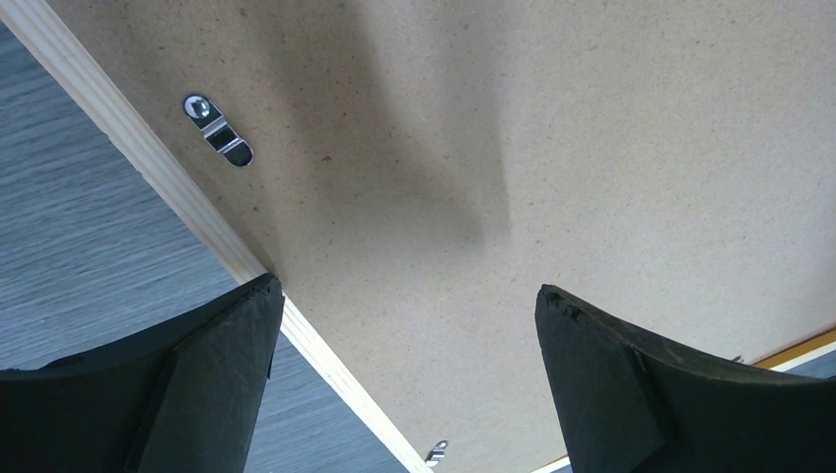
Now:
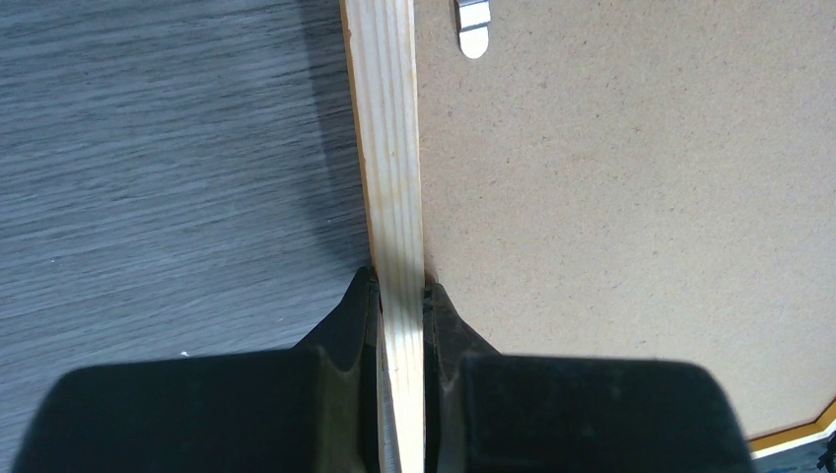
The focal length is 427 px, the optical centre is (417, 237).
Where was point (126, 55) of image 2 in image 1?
[63, 176]
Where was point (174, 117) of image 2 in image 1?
[109, 212]
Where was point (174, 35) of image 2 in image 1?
[95, 158]
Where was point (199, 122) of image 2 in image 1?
[129, 212]
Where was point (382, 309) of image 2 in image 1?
on the gripper
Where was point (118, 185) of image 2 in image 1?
[79, 263]
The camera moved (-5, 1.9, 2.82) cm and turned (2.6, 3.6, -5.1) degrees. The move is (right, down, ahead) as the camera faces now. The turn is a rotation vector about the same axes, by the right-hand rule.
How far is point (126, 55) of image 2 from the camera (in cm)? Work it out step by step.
Same point in image 1: (63, 176)
Lens distortion: small
Without the rotation = (63, 176) rotated by (-2.6, -3.6, 5.1) degrees = (25, 159)
Parallax in y = 159 - 55 = 104 px
Pixels from centre = 159 - 237 = -78 px
Depth = (focal length × move down - pixels from centre × move ahead) / parallax = (427 × 1.9 - (-78) × 2.82) / 104 = (811.3 - (-219.96)) / 104 = 1031.26 / 104 = 9.9 cm
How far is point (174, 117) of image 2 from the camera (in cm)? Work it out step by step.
Same point in image 1: (109, 212)
Lens distortion: small
Without the rotation = (109, 212) rotated by (-2.6, -3.6, 5.1) degrees = (70, 201)
Parallax in x = 70 - 174 = -104 px
Pixels from centre = 70 - 417 = -347 px
Depth = (focal length × move right - pixels from centre × move ahead) / parallax = (427 × (-5) - (-347) × 2.82) / (-104) = (-2135 - (-978.54)) / (-104) = -1156.46 / (-104) = 11.1 cm
